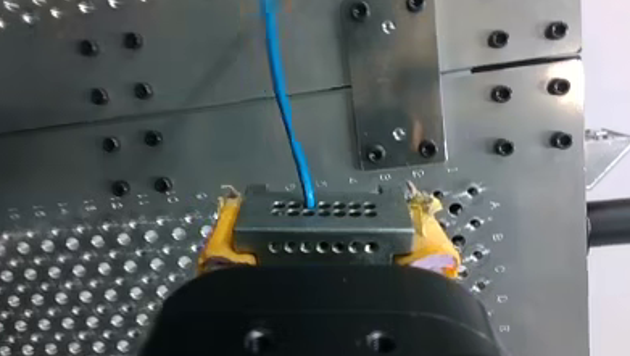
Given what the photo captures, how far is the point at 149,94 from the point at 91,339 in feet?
0.62

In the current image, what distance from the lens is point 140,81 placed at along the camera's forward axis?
0.31 metres

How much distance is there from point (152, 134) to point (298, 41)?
0.11 metres

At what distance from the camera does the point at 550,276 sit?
289 millimetres

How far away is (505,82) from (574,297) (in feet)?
0.45

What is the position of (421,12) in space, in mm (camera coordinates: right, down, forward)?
(58, -91, 266)

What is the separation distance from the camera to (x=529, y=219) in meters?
0.28

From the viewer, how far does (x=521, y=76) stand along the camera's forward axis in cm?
26.8

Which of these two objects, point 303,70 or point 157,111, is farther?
point 157,111

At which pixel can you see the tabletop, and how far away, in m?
(65, 295), 0.352 m

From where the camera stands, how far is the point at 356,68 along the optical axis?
27.9cm

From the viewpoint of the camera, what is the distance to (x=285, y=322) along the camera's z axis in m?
0.08

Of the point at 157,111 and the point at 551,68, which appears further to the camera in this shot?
the point at 157,111

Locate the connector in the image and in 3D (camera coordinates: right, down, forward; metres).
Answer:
(321, 221), at (0.002, 0.011, 0.118)

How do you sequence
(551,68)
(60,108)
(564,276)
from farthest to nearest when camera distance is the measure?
(60,108)
(564,276)
(551,68)

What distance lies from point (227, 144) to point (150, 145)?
5.0cm

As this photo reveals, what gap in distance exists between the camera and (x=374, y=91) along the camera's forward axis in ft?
0.92

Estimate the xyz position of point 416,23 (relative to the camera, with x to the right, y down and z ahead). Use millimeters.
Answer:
(56, -85, 268)

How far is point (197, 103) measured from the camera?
0.30 metres
